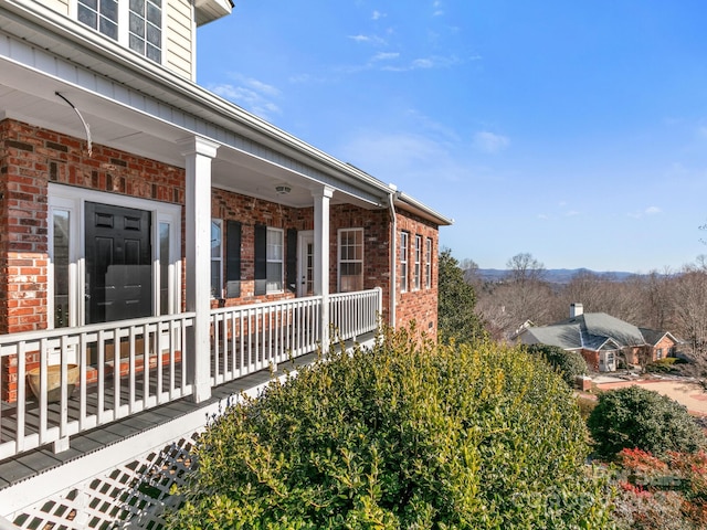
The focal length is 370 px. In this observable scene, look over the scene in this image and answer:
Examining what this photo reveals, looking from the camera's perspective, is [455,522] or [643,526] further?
[643,526]

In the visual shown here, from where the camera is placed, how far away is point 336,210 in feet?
28.5

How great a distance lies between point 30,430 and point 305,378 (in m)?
2.19

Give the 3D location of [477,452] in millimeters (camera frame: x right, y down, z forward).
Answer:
(846, 1275, 2486)

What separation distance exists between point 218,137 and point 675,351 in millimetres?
45454

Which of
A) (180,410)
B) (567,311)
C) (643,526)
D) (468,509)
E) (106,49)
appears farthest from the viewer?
(567,311)

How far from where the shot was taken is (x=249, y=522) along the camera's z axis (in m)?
2.37

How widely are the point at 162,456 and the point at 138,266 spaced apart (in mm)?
2779

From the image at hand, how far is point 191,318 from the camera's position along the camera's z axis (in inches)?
145

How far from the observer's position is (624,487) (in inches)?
205

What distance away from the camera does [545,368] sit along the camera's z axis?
6113 mm

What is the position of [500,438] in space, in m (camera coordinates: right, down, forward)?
(1.17, 1.38, 2.89)

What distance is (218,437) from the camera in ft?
9.41

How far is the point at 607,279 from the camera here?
200 ft

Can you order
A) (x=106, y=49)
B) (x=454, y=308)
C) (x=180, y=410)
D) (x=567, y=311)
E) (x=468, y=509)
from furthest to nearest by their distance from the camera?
(x=567, y=311) → (x=454, y=308) → (x=180, y=410) → (x=106, y=49) → (x=468, y=509)

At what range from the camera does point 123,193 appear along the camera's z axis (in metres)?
4.77

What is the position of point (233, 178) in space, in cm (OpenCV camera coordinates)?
(-197, -142, 600)

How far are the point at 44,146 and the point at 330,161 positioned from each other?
3.39 metres

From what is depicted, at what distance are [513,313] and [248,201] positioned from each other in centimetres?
3168

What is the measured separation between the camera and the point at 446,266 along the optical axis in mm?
20219

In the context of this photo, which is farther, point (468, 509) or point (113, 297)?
point (113, 297)

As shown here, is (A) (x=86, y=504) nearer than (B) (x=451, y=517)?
No

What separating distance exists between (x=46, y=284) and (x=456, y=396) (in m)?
4.43
